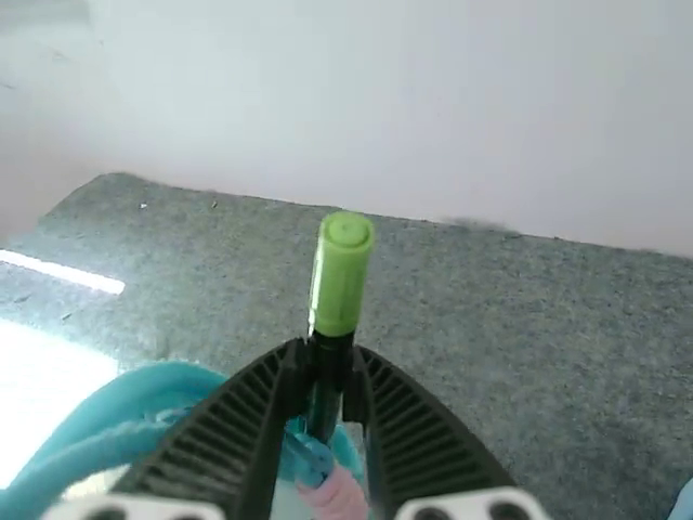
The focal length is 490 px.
Tell me if the surface at [500, 327] is nearer to the camera than 34 in.
Options: No | Yes
=> Yes
I want to know how far the green cap near [341, 272] is from the camera.
Options: 7.3 in | 4.0 in
=> 4.0 in
Work out whether the surface at [231, 205] or the surface at [539, 433] is the more distant one.
Options: the surface at [231, 205] | the surface at [539, 433]
=> the surface at [231, 205]
The surface at [531, 142] closer than the surface at [657, 441]?
Options: No | Yes
=> No
